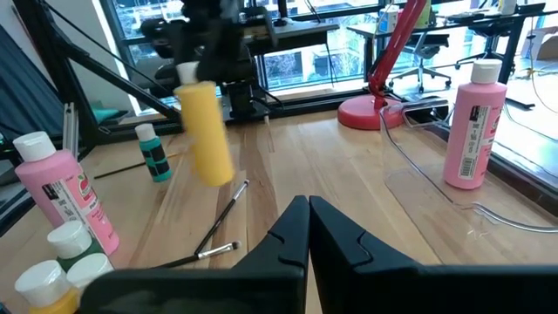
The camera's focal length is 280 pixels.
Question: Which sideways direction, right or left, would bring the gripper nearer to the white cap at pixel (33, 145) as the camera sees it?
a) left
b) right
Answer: a

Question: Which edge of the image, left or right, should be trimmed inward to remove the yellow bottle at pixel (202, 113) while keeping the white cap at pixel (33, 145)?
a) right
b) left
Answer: a

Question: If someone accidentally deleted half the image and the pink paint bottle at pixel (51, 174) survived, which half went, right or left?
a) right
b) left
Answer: a

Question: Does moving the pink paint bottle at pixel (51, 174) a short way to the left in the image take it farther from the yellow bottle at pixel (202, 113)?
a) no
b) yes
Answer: b

